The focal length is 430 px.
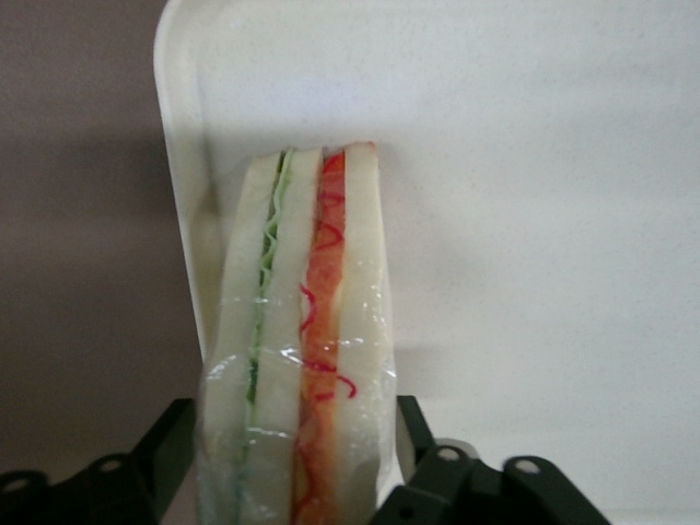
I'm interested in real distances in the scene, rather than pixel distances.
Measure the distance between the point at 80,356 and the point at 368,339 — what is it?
0.491ft

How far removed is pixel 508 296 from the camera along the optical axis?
0.184m

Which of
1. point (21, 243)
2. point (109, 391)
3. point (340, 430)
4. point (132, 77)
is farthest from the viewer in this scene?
point (109, 391)

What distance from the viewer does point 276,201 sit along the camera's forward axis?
14.2 centimetres

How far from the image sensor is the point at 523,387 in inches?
7.84

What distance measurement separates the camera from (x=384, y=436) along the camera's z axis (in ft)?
0.371

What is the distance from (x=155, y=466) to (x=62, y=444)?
133 mm

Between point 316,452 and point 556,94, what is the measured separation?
148 mm

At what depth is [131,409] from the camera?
20.1 cm

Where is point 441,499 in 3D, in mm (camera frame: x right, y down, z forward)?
(19, 49, 89)

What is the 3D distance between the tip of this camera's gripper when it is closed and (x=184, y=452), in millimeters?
51

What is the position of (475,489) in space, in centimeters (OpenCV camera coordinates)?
(3.0, 5.4, 10.3)

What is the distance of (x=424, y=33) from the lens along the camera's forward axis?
0.149 m

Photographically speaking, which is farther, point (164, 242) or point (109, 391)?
point (109, 391)

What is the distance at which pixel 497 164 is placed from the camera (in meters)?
0.165

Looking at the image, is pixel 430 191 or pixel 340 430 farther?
pixel 430 191

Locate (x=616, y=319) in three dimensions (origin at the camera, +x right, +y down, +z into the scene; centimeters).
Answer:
(11.7, 2.3, 18.8)

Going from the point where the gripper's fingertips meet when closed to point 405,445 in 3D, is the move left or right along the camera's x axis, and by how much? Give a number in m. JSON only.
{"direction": "right", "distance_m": 0.027}

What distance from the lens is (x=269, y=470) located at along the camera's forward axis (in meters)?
0.107

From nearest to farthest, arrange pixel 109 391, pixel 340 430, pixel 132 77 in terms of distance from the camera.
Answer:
pixel 340 430 < pixel 132 77 < pixel 109 391

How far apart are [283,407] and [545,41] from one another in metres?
0.151

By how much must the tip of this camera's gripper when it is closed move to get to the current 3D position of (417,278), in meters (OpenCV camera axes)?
(0.039, -0.048, 0.017)

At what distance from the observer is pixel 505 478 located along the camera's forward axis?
0.100 metres

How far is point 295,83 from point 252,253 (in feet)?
0.220

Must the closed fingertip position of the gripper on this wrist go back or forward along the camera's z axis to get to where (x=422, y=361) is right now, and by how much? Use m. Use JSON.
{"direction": "forward", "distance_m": 0.031}

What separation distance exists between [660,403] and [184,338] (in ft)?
0.741
